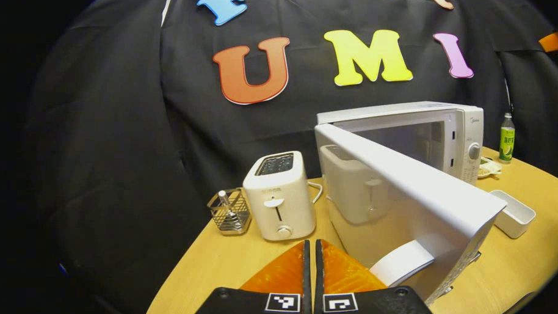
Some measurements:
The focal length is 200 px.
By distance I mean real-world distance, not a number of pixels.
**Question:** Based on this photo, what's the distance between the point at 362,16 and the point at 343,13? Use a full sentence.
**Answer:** The distance from the point at 362,16 to the point at 343,13 is 0.090 m.

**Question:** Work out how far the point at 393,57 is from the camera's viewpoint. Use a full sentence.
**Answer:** From the lens, the point at 393,57 is about 0.625 m away.

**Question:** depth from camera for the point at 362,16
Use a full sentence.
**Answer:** The z-distance from the camera to the point at 362,16 is 0.585 m.

